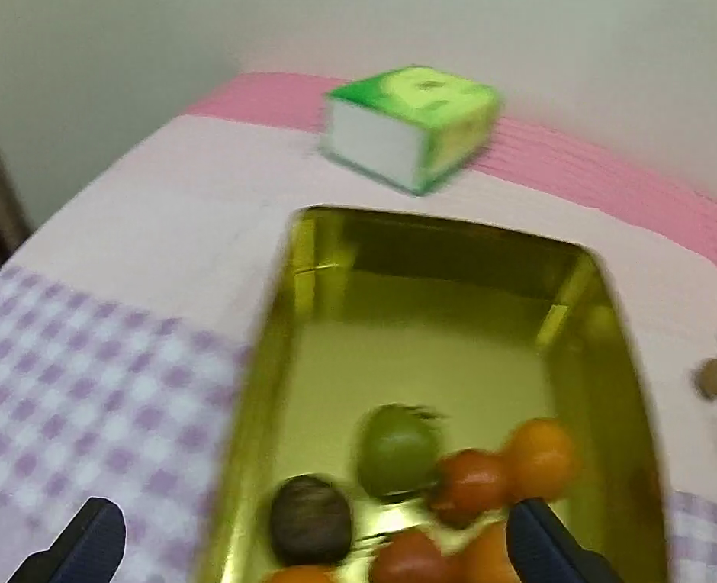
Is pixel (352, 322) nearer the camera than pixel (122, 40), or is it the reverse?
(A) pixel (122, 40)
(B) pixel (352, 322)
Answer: (B)
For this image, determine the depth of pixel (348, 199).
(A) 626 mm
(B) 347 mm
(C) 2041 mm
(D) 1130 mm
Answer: (B)
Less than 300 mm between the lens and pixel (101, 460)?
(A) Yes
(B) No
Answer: (A)
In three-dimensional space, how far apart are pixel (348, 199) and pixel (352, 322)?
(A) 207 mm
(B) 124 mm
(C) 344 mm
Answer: (B)
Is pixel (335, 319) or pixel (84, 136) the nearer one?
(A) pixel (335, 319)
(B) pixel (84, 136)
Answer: (A)
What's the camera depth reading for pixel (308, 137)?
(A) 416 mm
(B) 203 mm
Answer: (A)
